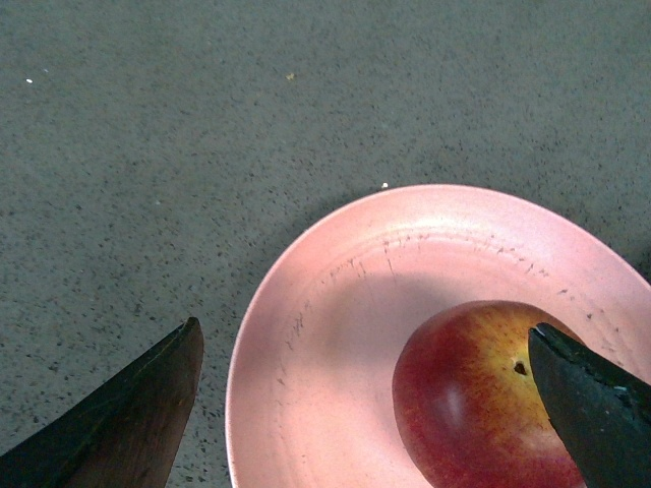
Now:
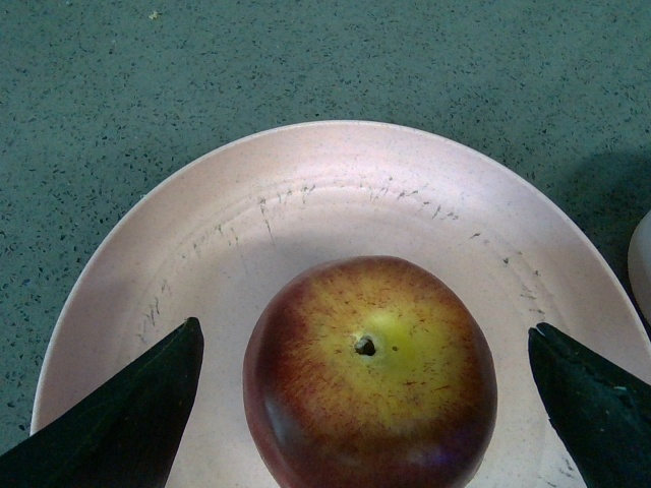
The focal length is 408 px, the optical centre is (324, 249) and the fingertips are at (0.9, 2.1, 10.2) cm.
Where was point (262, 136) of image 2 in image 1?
[396, 192]
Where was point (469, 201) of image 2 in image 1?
[559, 262]
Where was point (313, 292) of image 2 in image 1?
[478, 323]
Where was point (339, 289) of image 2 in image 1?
[498, 323]
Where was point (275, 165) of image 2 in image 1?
[400, 215]
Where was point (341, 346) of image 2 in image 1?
[505, 365]
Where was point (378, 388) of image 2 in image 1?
[536, 399]
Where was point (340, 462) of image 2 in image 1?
[508, 449]
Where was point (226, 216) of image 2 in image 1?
[357, 252]
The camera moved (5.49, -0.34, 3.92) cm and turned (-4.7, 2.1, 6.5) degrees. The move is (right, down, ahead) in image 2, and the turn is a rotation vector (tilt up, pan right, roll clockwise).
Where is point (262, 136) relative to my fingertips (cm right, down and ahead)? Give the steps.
In image 1: (396, 192)
Lens distortion: small
With the camera's turn undone = (396, 192) rotated by (4.7, -2.1, -6.5) degrees = (373, 151)
Parallax in x = 373 - 262 = 111 px
Pixels from centre = 373 - 324 = 49 px
Depth = (focal length * move right - pixels from centre * move ahead) / parallax = (408 * 5.49 - 49 * 3.92) / 111 = (2239.92 - 192.08) / 111 = 2047.84 / 111 = 18.4 cm
Right of the camera = (x - centre x) * depth / focal length = (262 - 324) * 18.4 / 408 = -2.8 cm
Down from the camera = (y - centre y) * depth / focal length = (136 - 249) * 18.4 / 408 = -5.1 cm
From the fingertips = (right, down, depth) - fingertips = (-2.8, -5.1, 18.4) - (0.9, 2.1, 10.2) = (-3.7, -7.2, 8.2) cm
Would the fingertips close on that exact spot? no
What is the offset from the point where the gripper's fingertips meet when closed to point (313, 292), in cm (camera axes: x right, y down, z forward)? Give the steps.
In image 1: (478, 323)
Lens distortion: small
With the camera's turn undone = (478, 323) rotated by (4.7, -2.1, -6.5) degrees = (465, 272)
Parallax in x = 465 - 313 = 152 px
Pixels from centre = 465 - 324 = 141 px
Depth = (focal length * move right - pixels from centre * move ahead) / parallax = (408 * 5.49 - 141 * 3.92) / 152 = (2239.92 - 552.72) / 152 = 1687.2 / 152 = 11.1 cm
Right of the camera = (x - centre x) * depth / focal length = (313 - 324) * 11.1 / 408 = -0.3 cm
Down from the camera = (y - centre y) * depth / focal length = (292 - 249) * 11.1 / 408 = 1.2 cm
From the fingertips = (right, down, depth) - fingertips = (-0.3, 1.2, 11.1) - (0.9, 2.1, 10.2) = (-1.2, -0.9, 0.9) cm
Would the fingertips close on that exact spot? maybe
